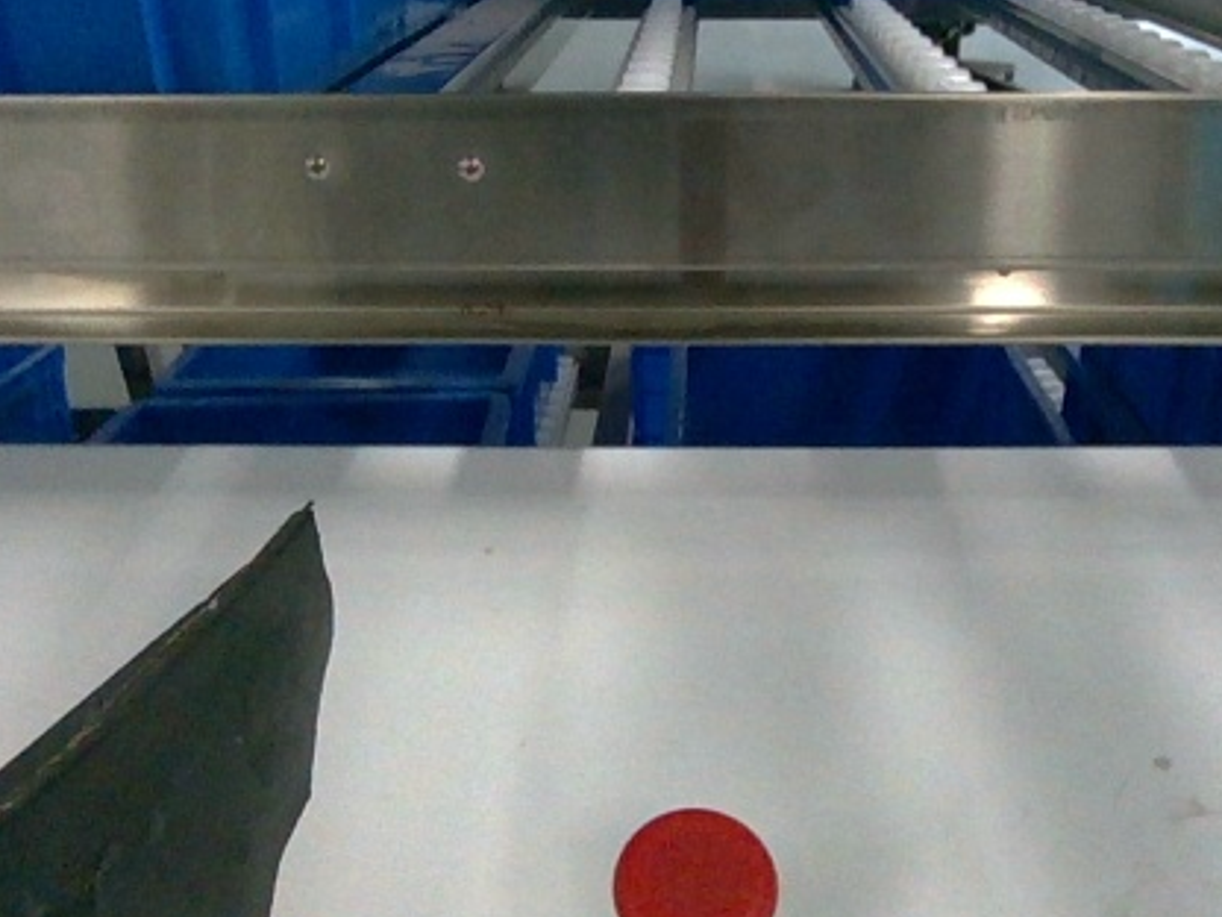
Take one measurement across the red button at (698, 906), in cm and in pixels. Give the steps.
Actual size: about 3.7 cm
Endpoints: (615, 906), (776, 906)
Apparent size = 776 - 615 = 161 px
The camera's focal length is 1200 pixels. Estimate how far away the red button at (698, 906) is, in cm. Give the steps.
Distance from the camera = focal length * actual size / apparent size = 1200 * 3.7 / 161 = 27.6 cm
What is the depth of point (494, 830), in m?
0.368
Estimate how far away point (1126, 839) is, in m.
0.365
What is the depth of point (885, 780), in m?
0.383
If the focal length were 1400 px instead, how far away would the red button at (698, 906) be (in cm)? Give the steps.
Distance from the camera = focal length * actual size / apparent size = 1400 * 3.7 / 161 = 32.2 cm
